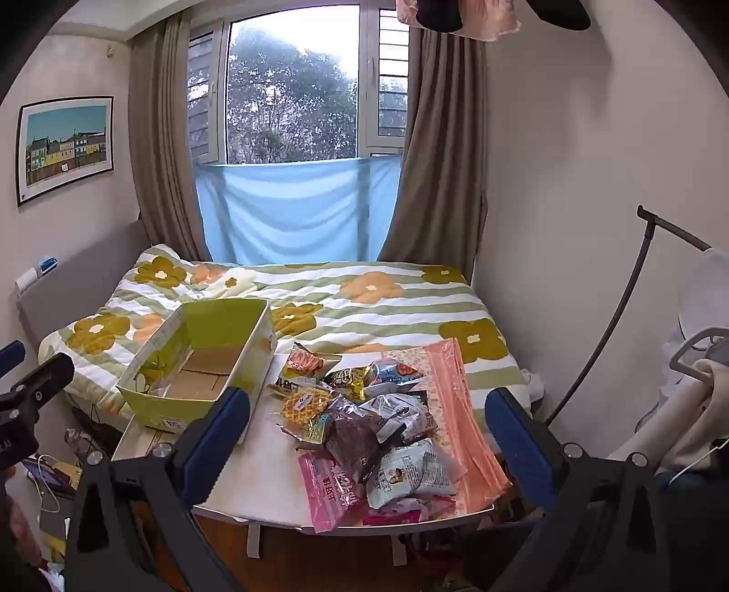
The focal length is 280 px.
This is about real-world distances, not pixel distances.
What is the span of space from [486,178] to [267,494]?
1.495 metres

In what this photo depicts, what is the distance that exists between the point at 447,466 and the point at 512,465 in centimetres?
31.9

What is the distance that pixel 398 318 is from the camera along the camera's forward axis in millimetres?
1020

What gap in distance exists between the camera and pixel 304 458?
1.108 feet

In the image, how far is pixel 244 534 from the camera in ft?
2.268

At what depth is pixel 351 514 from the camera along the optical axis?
0.916ft

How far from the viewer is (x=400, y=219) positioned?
144.2cm

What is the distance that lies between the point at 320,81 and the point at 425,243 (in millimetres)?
1136

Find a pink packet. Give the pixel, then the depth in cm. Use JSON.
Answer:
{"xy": [333, 487], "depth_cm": 29.8}

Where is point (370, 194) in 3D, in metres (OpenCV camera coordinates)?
(0.033, -0.654, 1.491)

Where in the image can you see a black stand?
(615, 319)

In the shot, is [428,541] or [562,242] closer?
[428,541]

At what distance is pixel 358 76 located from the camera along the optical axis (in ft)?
3.767

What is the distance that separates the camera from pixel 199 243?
1.435 metres

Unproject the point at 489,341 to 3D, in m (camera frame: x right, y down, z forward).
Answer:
(0.418, 0.105, 0.874)

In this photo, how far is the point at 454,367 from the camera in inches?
20.40

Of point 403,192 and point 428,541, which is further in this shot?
point 403,192

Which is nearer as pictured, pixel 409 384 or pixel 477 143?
pixel 409 384

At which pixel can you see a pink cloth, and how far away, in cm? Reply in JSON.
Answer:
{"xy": [460, 410], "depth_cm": 42.2}

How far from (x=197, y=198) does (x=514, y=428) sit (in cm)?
176.7
